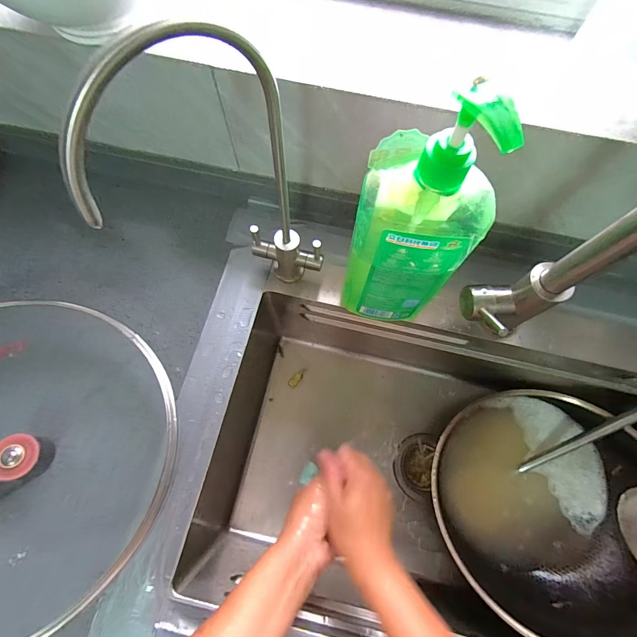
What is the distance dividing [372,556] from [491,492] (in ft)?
1.05

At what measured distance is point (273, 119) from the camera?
251mm

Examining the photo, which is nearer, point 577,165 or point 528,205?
point 577,165

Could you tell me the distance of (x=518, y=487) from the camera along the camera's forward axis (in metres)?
0.54

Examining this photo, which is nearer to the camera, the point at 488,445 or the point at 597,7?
the point at 597,7

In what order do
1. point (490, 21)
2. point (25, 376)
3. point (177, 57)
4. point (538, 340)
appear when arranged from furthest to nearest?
point (538, 340), point (25, 376), point (490, 21), point (177, 57)

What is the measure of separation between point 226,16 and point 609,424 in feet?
2.39

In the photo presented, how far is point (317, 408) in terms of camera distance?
2.908 feet

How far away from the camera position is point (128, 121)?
1.465 feet

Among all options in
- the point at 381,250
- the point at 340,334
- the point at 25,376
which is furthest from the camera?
the point at 340,334

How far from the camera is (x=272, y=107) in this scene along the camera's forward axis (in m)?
0.24

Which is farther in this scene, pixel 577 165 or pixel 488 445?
pixel 488 445

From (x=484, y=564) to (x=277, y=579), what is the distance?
1.237 feet

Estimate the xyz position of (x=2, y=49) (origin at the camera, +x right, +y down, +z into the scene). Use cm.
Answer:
(-34.4, -29.3, 37.2)

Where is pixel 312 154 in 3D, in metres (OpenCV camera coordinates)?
(-0.008, -0.203, 0.421)

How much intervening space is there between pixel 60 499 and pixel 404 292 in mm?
437

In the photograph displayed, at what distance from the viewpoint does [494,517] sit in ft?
1.77

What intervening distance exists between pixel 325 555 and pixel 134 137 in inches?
22.46

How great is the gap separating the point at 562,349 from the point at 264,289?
57.6 cm

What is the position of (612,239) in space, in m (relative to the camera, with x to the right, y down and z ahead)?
(0.229, -0.061, 0.266)

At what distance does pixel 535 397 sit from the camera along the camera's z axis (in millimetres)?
575

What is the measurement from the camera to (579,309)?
0.61 metres

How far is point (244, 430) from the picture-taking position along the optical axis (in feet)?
1.87
